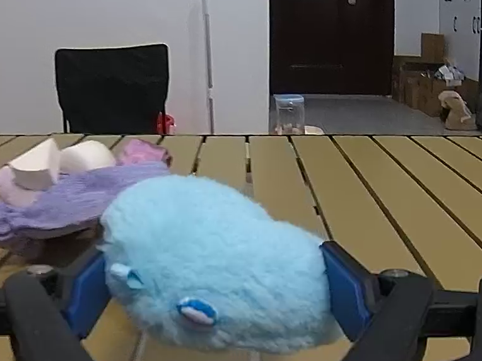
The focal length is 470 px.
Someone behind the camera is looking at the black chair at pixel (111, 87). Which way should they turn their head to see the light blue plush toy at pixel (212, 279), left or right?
right

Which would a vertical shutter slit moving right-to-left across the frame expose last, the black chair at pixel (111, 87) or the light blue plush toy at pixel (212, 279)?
the black chair

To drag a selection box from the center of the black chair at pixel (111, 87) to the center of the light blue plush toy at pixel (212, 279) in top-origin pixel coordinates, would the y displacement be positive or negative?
positive

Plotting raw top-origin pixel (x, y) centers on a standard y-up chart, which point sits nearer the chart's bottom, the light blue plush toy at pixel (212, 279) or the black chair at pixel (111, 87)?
the black chair

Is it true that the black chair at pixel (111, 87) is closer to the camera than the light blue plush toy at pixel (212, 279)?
no

